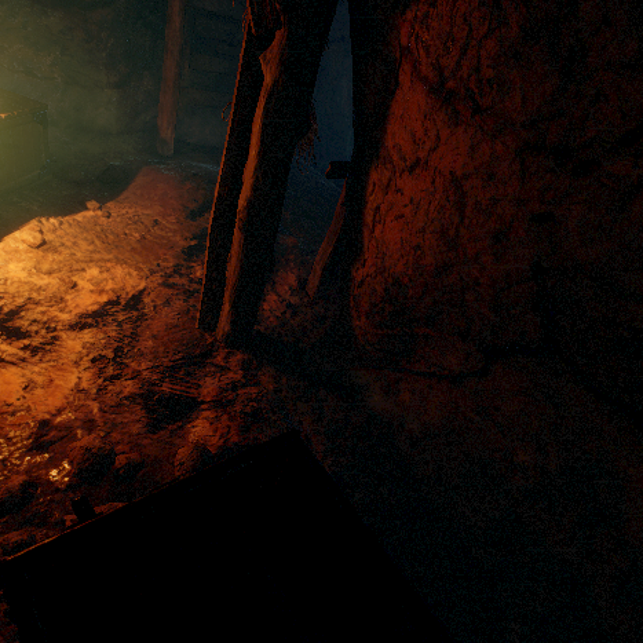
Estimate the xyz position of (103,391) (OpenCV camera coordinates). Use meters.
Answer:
(-1.77, 0.58, 3.60)

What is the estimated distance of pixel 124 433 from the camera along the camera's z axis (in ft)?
10.7

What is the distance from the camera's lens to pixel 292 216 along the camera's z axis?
7.15 meters

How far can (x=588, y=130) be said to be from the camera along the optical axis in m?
2.09

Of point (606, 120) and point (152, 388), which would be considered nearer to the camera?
point (606, 120)

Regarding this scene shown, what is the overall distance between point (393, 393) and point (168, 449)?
2.00 meters

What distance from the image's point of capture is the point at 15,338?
12.3ft

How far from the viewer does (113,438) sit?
3.20 meters

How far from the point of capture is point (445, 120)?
2511mm

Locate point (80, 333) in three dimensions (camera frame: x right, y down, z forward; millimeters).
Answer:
(-2131, 117, 3935)

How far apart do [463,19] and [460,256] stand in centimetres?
123

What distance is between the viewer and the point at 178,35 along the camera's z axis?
6.65 meters

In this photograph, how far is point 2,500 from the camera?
8.56ft

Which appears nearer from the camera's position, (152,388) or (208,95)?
(152,388)

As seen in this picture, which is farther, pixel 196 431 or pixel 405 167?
pixel 196 431

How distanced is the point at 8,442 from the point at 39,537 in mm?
775

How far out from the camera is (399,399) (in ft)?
13.1

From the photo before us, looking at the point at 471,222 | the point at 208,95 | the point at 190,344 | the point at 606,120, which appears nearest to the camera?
the point at 606,120

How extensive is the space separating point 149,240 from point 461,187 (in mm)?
4237

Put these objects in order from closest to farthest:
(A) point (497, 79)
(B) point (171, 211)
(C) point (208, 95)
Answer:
(A) point (497, 79) < (B) point (171, 211) < (C) point (208, 95)

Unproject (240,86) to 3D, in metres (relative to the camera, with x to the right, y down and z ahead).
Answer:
(-0.56, -1.62, 3.11)

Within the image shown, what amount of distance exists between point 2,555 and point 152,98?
756 cm

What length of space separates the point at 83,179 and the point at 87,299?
2.68 m
